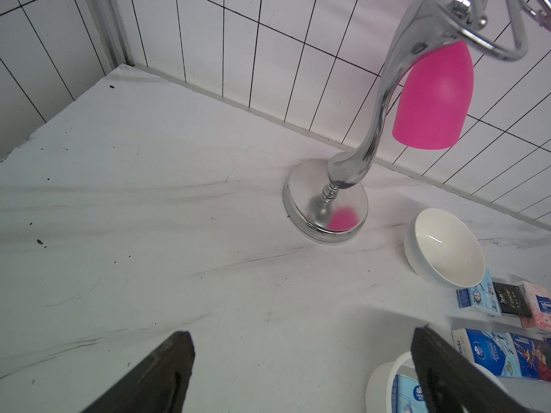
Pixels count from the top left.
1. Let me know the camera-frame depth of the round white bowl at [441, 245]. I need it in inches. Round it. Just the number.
15
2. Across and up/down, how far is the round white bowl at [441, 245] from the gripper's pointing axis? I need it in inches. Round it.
10 to the right, then 6 down
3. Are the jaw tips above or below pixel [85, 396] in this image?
above
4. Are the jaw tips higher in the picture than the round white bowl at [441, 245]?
no
